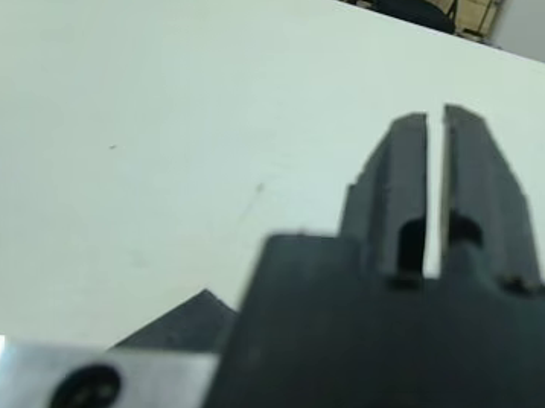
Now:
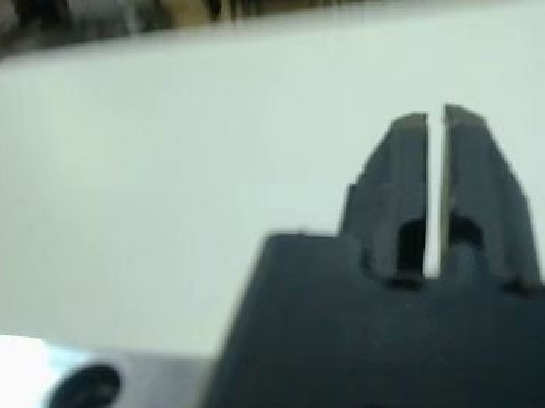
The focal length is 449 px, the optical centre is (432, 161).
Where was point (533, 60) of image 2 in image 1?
[497, 110]
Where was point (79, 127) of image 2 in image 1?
out of view
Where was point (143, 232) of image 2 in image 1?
out of view
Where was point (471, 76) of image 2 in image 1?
[428, 98]
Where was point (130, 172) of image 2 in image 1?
out of view
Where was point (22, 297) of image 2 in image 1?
out of view
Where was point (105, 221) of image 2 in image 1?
out of view
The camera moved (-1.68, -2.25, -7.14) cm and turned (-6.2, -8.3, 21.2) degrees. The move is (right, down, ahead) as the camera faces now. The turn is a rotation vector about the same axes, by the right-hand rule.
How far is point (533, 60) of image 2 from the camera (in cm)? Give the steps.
Match in image 1: (497, 110)
Lens distortion: small
With the camera's turn undone = (497, 110) rotated by (6.2, 8.3, -21.2) degrees = (532, 25)
Shift in y = 25 - 60 = -35 px
Pixels from centre = 25 - 161 = -136 px
Depth = (focal length × move down - pixels from centre × move ahead) / shift = (449 × (-2.25) - (-136) × (-7.14)) / (-35) = (-1010.25 - 971.04) / (-35) = -1981.29 / (-35) = 56.6 cm
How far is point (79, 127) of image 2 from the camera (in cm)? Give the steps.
Match in image 1: out of view, so can't triangulate
Depth ≈ 49.5 cm
